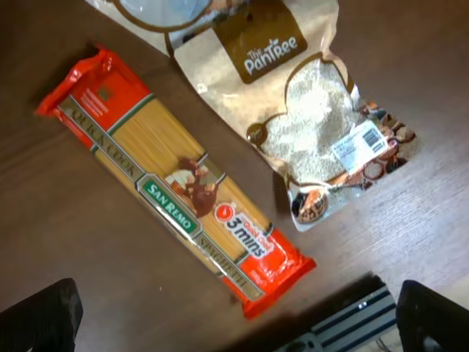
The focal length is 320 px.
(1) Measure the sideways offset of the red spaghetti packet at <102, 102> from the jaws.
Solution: 12.9 centimeters to the left
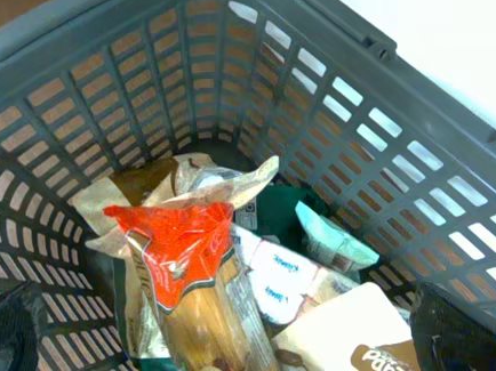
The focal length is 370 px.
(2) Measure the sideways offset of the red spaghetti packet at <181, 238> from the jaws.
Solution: 3.1 centimeters to the left
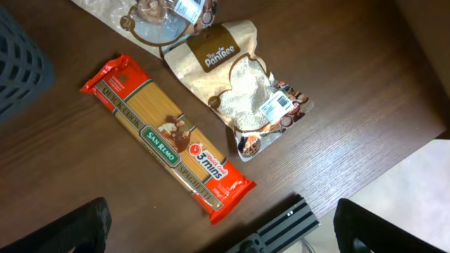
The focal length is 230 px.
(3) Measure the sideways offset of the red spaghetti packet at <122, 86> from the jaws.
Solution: 15.9 centimeters to the left
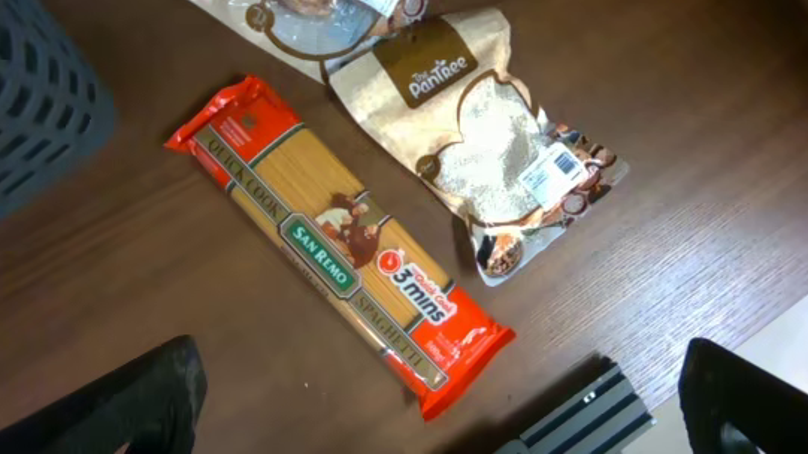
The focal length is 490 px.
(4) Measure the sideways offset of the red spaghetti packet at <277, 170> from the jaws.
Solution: 13.5 centimeters to the left
